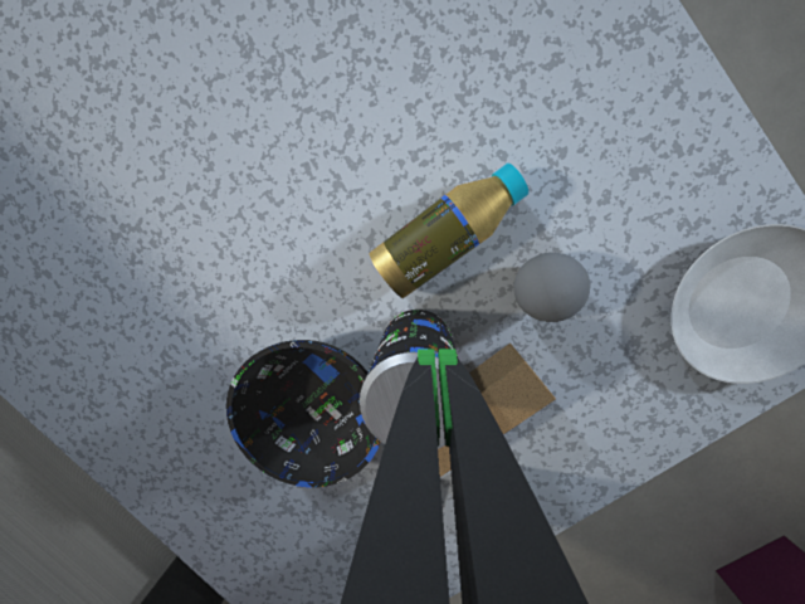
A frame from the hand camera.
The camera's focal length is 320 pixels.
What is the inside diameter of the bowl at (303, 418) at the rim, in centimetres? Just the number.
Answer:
13
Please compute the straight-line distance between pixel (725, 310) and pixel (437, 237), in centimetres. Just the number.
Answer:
27
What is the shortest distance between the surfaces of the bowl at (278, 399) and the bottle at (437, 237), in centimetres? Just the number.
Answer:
7
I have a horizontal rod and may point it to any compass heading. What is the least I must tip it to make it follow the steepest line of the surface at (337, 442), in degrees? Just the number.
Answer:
45
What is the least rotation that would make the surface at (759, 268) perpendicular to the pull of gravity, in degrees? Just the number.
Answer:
0
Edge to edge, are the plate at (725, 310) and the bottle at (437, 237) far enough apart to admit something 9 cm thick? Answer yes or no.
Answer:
Yes.
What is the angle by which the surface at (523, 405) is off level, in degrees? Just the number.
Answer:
0
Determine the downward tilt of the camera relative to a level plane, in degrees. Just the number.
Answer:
78
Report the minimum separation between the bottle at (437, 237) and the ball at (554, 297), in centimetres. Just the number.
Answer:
4
